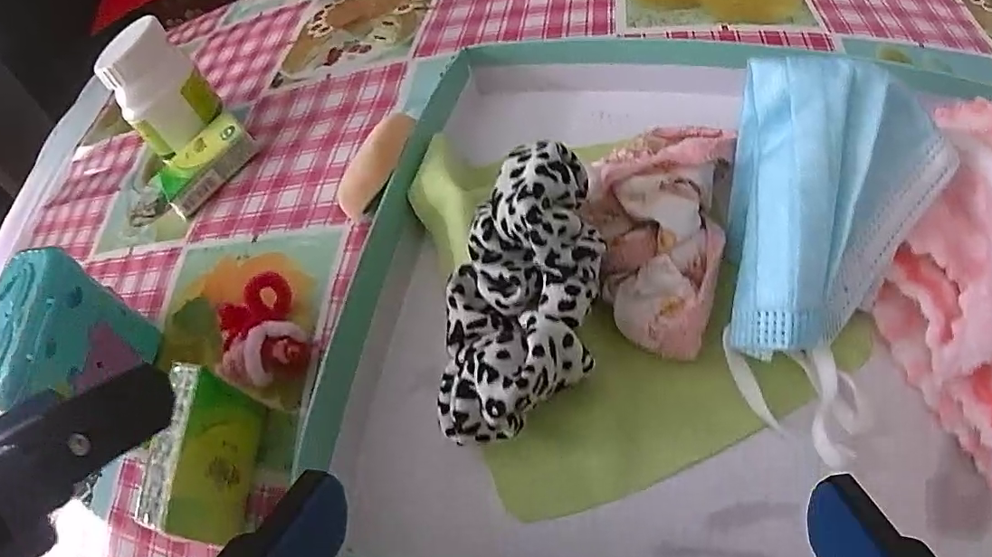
For someone behind the camera facing the same way, is the fluffy pink towel at 967,306 on their right-hand side?
[1] no [2] yes

2

Which side of the blue face mask do I nudge, left or right, so it ends up farther from the middle of the image?
[1] right [2] left

2

If the photo is rotated 180 degrees, on which side of the blue face mask does the leopard-print scrunchie appear, right or left?
[1] left [2] right

2

